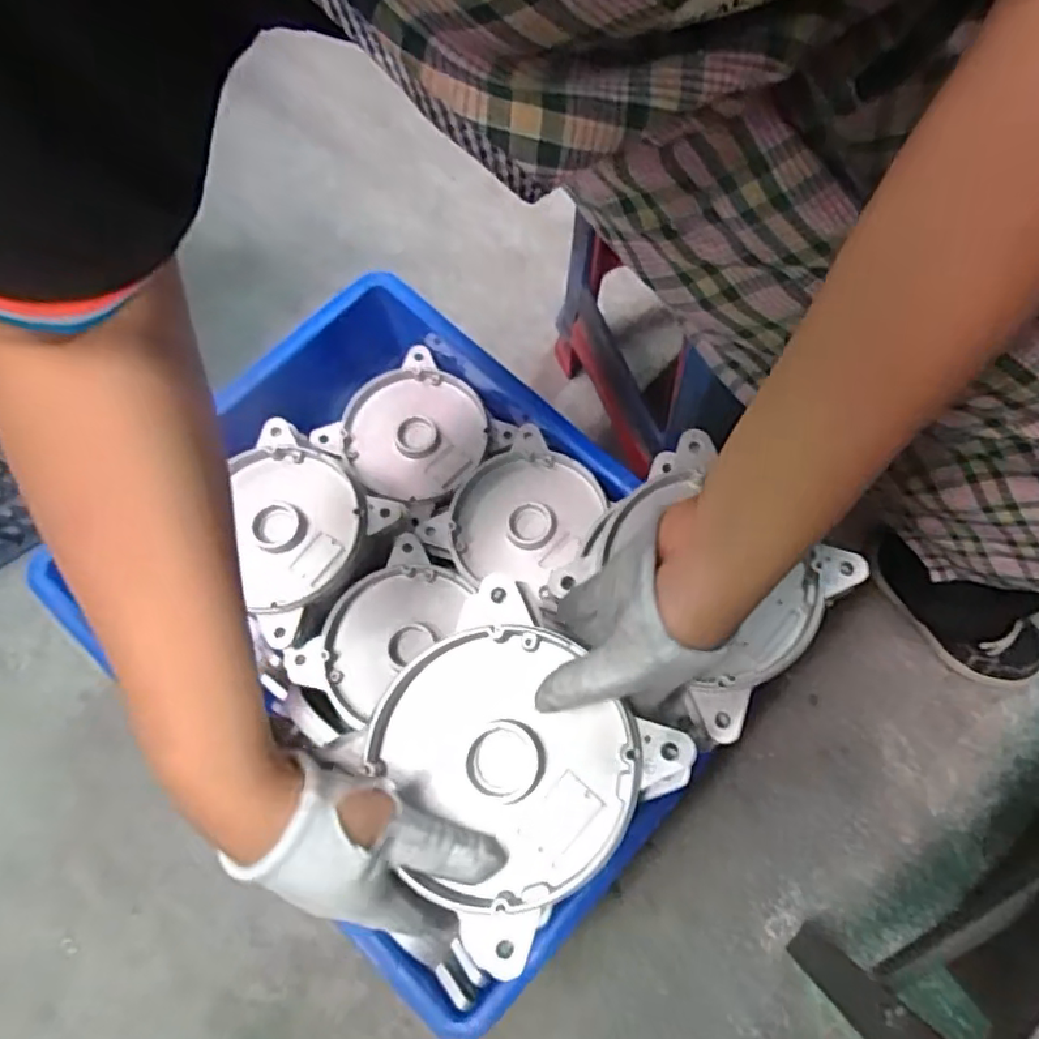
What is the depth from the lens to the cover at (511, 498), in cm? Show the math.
Opposite edges: (461, 574), (576, 460)
Real span across the line of sight ~ 14.6 cm
Apparent span = sqrt((576 - 461)**2 + (574 - 460)**2) = 162 px
Focal length ~ 760 px
Depth = focal length * real span / apparent span = 760 * 14.6 / 162 = 68.5 cm
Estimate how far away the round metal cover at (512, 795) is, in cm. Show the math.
Opposite edges: (683, 733), (473, 966)
Real span across the line of sight ~ 16.4 cm
Apparent span = sqrt((683 - 473)**2 + (966 - 733)**2) = 314 px
Depth = focal length * real span / apparent span = 760 * 16.4 / 314 = 39.7 cm
